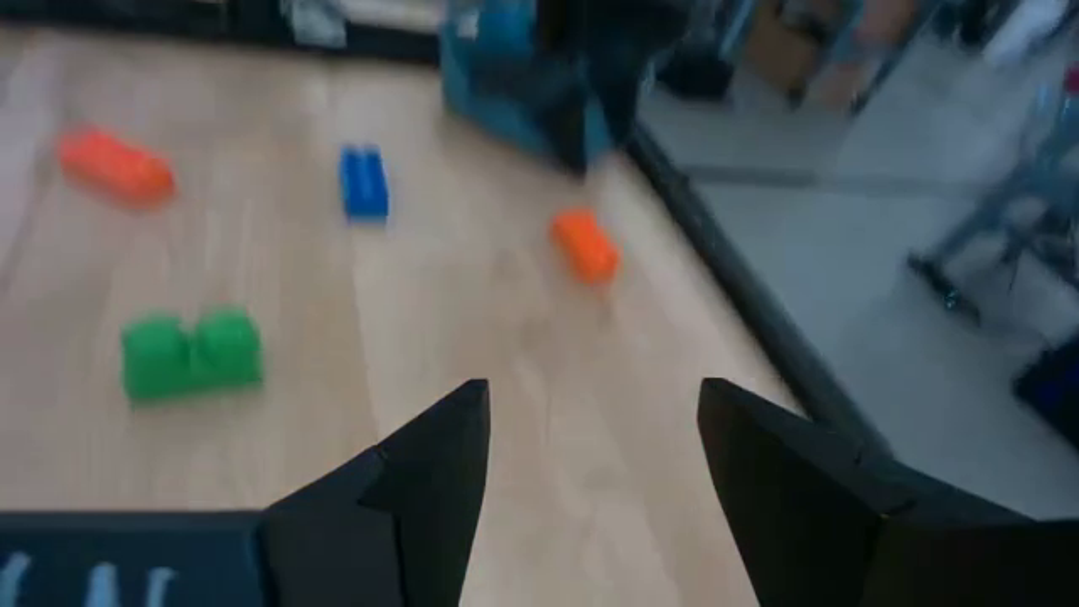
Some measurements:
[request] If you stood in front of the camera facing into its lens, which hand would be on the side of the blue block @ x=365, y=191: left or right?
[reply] right
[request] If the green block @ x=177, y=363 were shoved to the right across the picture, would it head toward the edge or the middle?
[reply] the middle
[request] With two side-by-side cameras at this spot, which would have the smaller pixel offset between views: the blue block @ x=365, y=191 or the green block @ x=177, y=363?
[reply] the blue block
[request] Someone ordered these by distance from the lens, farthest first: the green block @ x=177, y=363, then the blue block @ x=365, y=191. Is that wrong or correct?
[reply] wrong
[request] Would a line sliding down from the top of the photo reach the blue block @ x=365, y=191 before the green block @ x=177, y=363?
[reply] yes
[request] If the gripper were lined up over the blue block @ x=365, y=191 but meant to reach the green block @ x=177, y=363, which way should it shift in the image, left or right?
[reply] left
